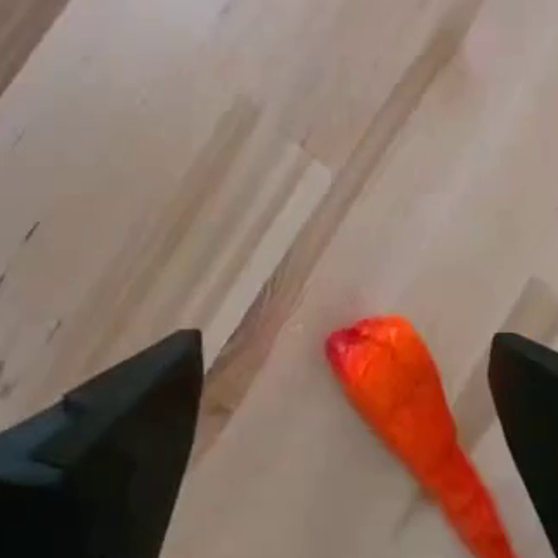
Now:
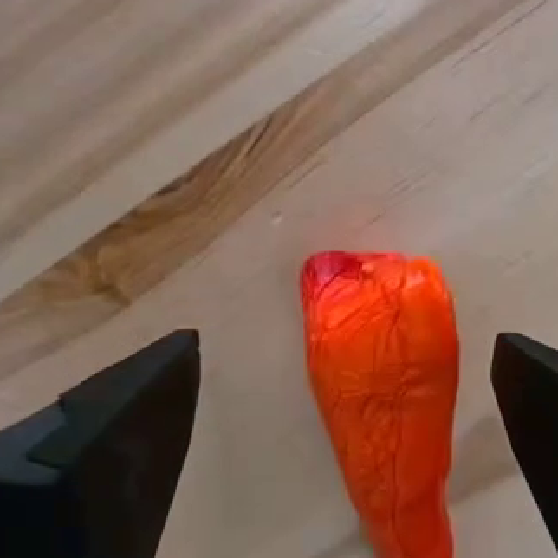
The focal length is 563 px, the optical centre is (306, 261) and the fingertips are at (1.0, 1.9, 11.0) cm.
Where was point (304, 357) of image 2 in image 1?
[348, 403]
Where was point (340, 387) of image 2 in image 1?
[379, 409]
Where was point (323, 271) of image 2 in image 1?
[339, 344]
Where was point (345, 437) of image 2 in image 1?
[393, 434]
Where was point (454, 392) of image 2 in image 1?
[440, 383]
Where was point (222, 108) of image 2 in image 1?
[249, 276]
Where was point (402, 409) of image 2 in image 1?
[415, 404]
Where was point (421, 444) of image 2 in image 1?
[436, 419]
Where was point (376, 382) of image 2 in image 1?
[395, 395]
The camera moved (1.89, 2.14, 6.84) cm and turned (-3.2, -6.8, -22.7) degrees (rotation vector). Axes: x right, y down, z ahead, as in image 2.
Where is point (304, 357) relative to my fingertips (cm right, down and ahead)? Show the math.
Match in image 1: (348, 403)
Lens distortion: small
With the camera's turn undone = (348, 403) rotated by (3.2, 6.8, 22.7) degrees = (361, 390)
Disparity in x = 361 - 304 = 57 px
Pixels from centre = 361 - 306 = 55 px
Depth = (focal length · move right - pixels from centre · move ahead) / disparity = (563 · 1.89 - 55 · 6.84) / 57 = (1064.07 - 376.2) / 57 = 687.87 / 57 = 12.1 cm
Right of the camera = (x - centre x) · depth / focal length = (304 - 306) · 12.1 / 563 = 0.0 cm
Down from the camera = (y - centre y) · depth / focal length = (357 - 261) · 12.1 / 563 = 2.1 cm
Offset = (right, down, depth) - fingertips = (0.0, 2.1, 12.1) - (1.0, 1.9, 11.0) = (-1.0, 0.2, 1.1) cm
Would the fingertips close on that exact spot? maybe
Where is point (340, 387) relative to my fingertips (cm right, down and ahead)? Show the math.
Match in image 1: (379, 409)
Lens distortion: small
With the camera's turn undone = (379, 409) rotated by (3.2, 6.8, 22.7) degrees = (388, 408)
Disparity in x = 388 - 340 = 48 px
Pixels from centre = 388 - 306 = 82 px
Depth = (focal length · move right - pixels from centre · move ahead) / disparity = (563 · 1.89 - 82 · 6.84) / 48 = (1064.07 - 560.88) / 48 = 503.19 / 48 = 10.5 cm
Right of the camera = (x - centre x) · depth / focal length = (340 - 306) · 10.5 / 563 = 0.6 cm
Down from the camera = (y - centre y) · depth / focal length = (387 - 261) · 10.5 / 563 = 2.3 cm
Offset = (right, down, depth) - fingertips = (0.6, 2.3, 10.5) - (1.0, 1.9, 11.0) = (-0.4, 0.4, -0.5) cm
Would the fingertips close on that exact spot? yes
